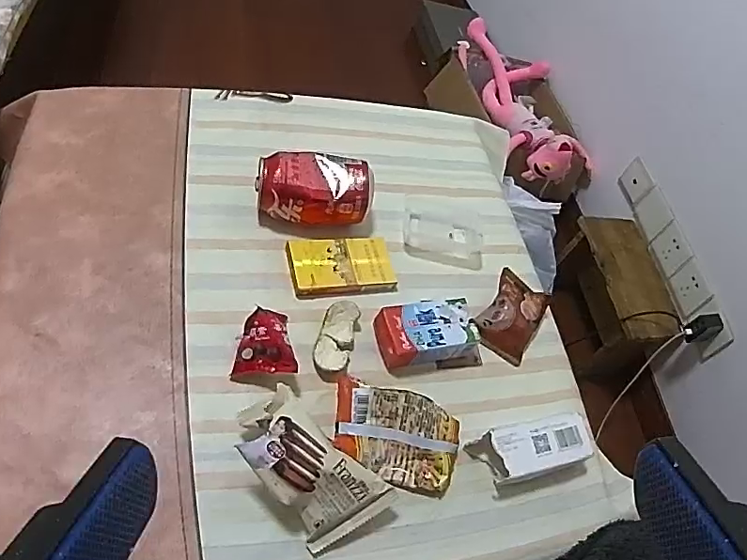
Prompt: With respect to the image's vertical axis, is the yellow box at column 344, row 266 displaced down or up from the Franzzi wrapper at column 325, row 473?
Response: up

Prompt: The Franzzi wrapper at column 325, row 473 remains still. In the picture, must the milk carton at column 424, row 336 travel down or up to get to it?
Response: down

Prompt: Which way, up or down in the image, would the Franzzi wrapper at column 325, row 473 have to slide to end up at the crushed red can at column 313, row 191?
Response: up

Prompt: Toward the crushed red can at column 313, row 191, does the orange noodle packet at column 400, row 435 need to move up or down in the image?
Response: up

Prompt: Is the crushed red can at column 313, row 191 skinnier than 20 cm?
Response: yes

